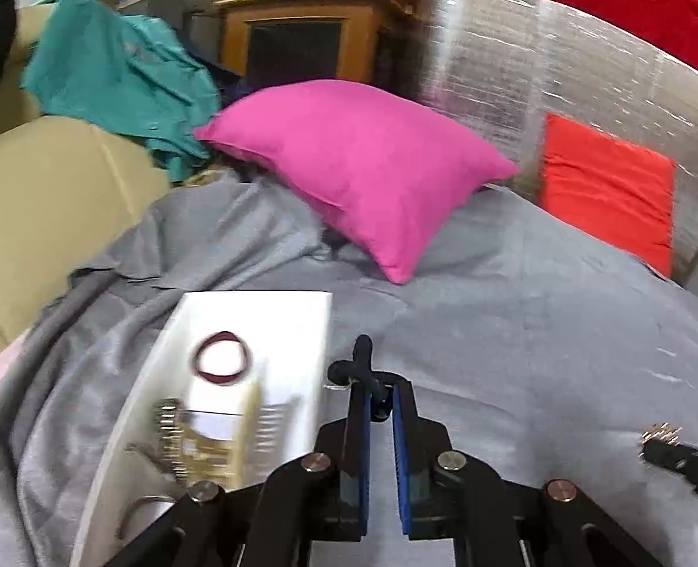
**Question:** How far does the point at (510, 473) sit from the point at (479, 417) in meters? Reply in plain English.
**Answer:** Estimated: 0.059 metres.

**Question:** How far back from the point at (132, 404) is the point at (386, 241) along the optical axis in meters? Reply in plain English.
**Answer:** Close to 0.186 metres.

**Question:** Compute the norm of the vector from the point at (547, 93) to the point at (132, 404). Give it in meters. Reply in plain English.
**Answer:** approx 1.042 metres

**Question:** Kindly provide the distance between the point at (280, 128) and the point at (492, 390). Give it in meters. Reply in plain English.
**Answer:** Around 0.397 metres.

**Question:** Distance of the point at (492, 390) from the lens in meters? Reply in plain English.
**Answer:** Around 0.304 metres.

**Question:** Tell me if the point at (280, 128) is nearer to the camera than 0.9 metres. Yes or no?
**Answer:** yes

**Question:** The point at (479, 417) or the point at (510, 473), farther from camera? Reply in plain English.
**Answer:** The point at (479, 417) is more distant.

